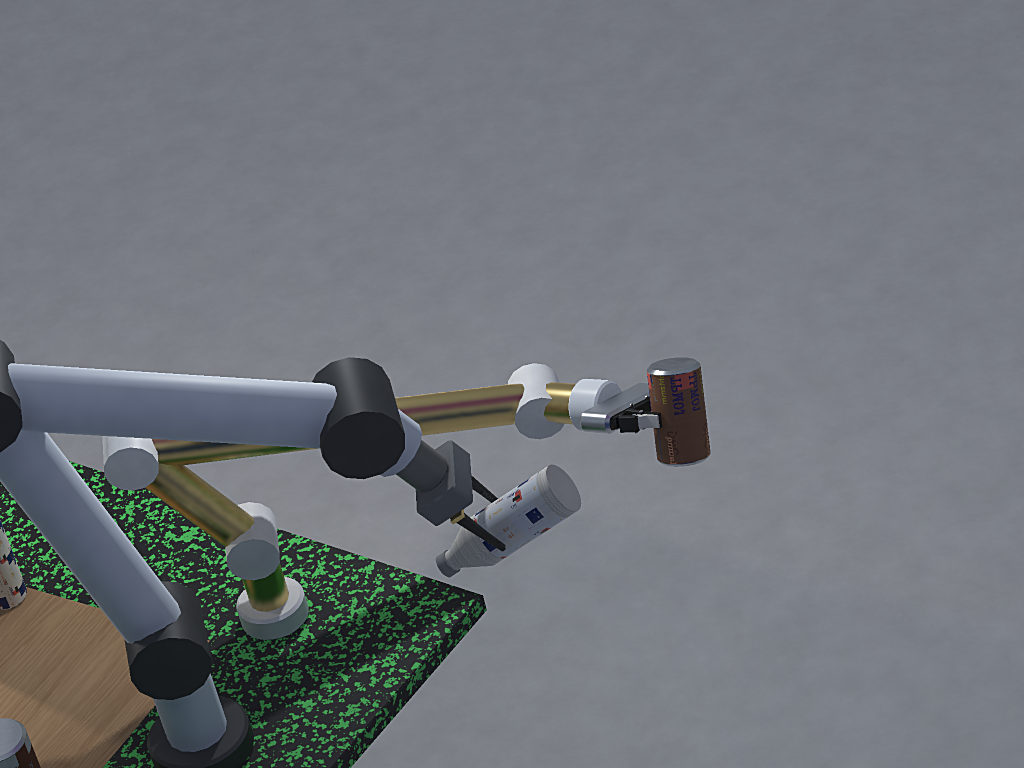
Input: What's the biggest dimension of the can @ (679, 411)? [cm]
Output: Somewhere around 13 centimetres.
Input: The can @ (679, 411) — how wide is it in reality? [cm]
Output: Just about 5 centimetres.
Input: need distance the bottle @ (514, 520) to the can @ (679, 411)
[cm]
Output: 29 centimetres or so.
